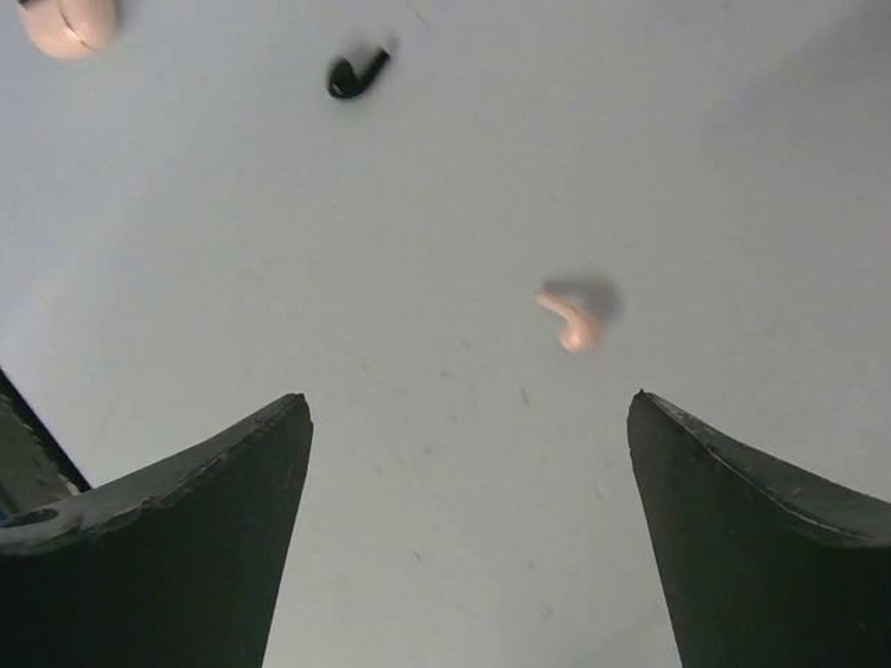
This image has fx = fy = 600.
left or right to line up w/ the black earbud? Left.
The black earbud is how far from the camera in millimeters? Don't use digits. Two hundred sixty-four millimetres.
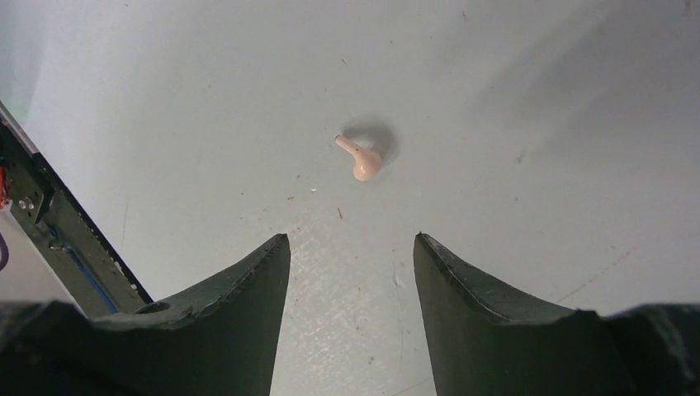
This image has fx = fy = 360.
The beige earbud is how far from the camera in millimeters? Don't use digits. One hundred ninety-six millimetres.
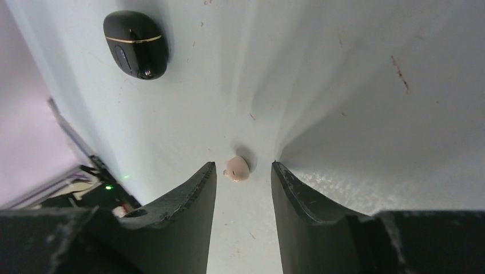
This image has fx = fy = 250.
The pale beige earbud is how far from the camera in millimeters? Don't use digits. One hundred seventy-five millimetres.
